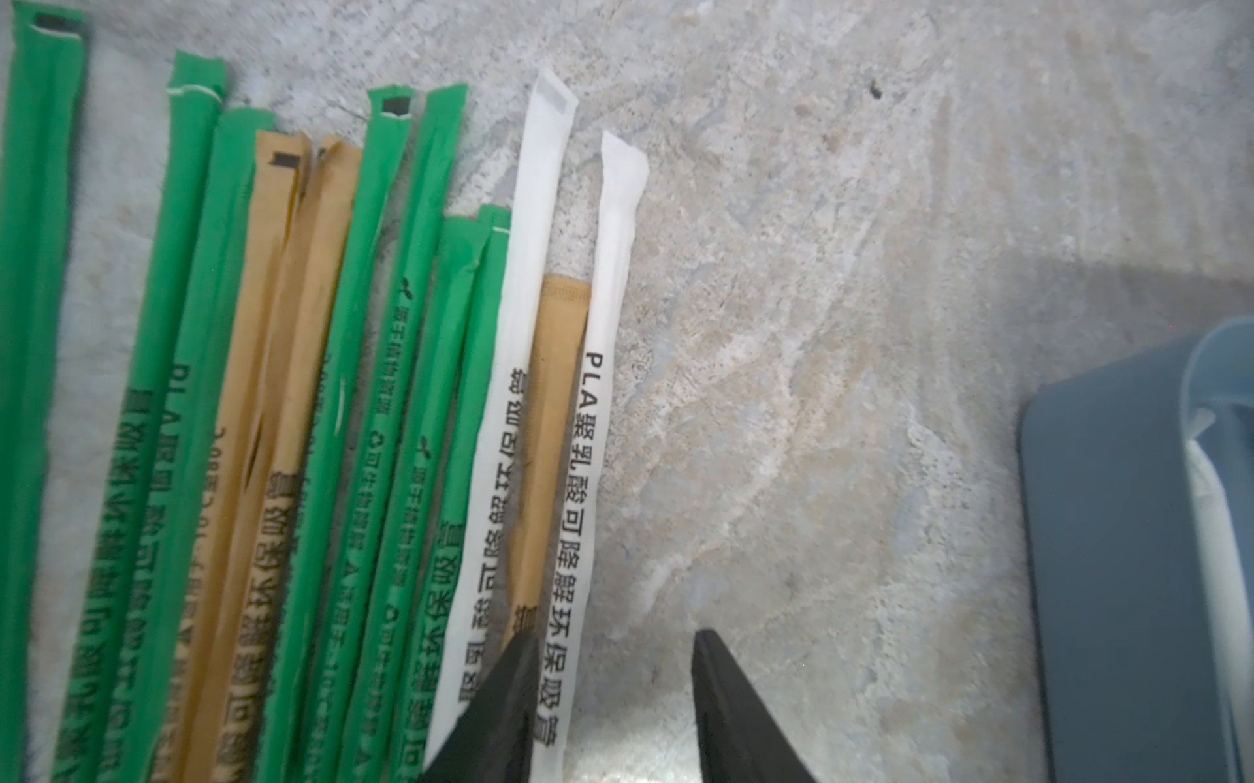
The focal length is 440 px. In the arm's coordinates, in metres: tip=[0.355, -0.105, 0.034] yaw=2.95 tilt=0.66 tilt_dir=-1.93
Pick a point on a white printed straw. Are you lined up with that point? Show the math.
White printed straw: pixel (589, 474)
Where the gripper would land if lowered straight down: (610, 619)
Error right in the picture ~ -0.006 m
Error up in the picture ~ 0.036 m
Picture right, in the arm's axes = (cos(yaw), sin(yaw)) = (cos(2.95), sin(2.95)) = (-0.982, 0.190)
Picture up, in the arm's axes = (-sin(yaw), cos(yaw)) = (-0.190, -0.982)
Move = error right * picture right + error up * picture up = -0.006 * (-0.982, 0.190) + 0.036 * (-0.190, -0.982) = (-0.001, -0.036) m
Target = tip + move = (0.355, -0.105) + (-0.001, -0.036) = (0.354, -0.141) m
Distance to move = sqrt((-0.001)**2 + (-0.036)**2) = 0.036 m
Lined up (within 0.02 m)? 0.036 >= 0.02, so no
